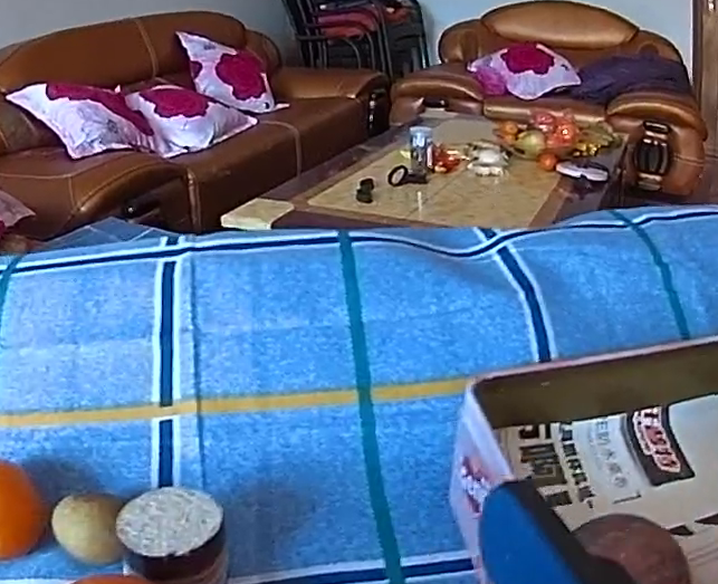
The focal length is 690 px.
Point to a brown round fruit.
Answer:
[638,563]

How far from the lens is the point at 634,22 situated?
3.598m

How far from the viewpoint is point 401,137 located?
6.928ft

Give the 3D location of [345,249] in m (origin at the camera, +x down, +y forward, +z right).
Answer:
(-0.019, 0.307, -0.006)

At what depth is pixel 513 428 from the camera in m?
0.252

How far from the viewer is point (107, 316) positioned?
0.903 ft

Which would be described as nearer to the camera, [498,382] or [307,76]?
[498,382]

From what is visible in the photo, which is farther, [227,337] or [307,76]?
[307,76]

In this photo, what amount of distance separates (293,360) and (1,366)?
12.3 cm

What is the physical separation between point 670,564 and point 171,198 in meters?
1.978

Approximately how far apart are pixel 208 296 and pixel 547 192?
1447 mm

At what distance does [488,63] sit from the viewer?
325.5 cm

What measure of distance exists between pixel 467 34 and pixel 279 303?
3.643 metres

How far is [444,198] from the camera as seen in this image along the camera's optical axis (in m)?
1.564

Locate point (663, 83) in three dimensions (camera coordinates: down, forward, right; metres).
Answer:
(-0.983, 3.012, 1.539)

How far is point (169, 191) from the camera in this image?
1984mm

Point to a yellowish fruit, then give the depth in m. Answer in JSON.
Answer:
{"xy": [87, 524], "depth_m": 0.201}

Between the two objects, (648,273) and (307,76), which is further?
(307,76)

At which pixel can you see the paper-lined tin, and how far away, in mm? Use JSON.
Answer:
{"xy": [640, 366], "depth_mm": 255}

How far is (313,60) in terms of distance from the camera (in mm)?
3783

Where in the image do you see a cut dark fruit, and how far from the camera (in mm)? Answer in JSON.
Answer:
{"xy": [174, 538], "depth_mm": 188}
